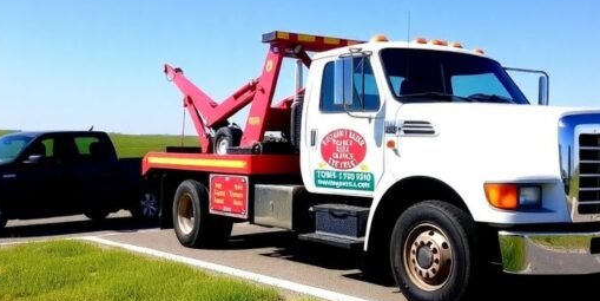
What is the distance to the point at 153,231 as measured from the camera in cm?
1209

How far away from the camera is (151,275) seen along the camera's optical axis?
703 centimetres

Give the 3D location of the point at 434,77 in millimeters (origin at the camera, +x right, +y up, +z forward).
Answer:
(1365, 742, 7260)

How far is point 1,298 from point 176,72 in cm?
647

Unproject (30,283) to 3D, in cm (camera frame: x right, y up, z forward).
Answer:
(-255, -126, 665)

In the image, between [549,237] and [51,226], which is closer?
[549,237]

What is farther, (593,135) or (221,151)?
(221,151)

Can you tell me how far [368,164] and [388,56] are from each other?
116 cm

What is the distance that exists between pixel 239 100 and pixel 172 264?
297cm

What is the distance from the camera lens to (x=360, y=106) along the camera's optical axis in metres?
7.05

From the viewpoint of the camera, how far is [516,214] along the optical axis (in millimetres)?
5387

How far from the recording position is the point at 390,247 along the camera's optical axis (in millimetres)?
6341

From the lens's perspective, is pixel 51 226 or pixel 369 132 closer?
pixel 369 132

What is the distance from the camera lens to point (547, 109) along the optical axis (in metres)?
5.83

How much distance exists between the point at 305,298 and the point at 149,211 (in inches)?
323

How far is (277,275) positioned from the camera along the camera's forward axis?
25.1 feet

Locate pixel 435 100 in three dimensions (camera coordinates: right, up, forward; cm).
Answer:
(130, 47, 684)

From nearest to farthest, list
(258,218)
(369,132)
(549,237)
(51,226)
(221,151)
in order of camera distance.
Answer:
(549,237) → (369,132) → (258,218) → (221,151) → (51,226)

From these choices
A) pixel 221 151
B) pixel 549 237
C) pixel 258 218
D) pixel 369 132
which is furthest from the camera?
pixel 221 151

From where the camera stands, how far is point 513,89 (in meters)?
7.61

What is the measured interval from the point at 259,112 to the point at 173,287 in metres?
3.23

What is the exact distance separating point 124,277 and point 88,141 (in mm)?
7296

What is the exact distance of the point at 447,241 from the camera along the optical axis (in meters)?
5.81
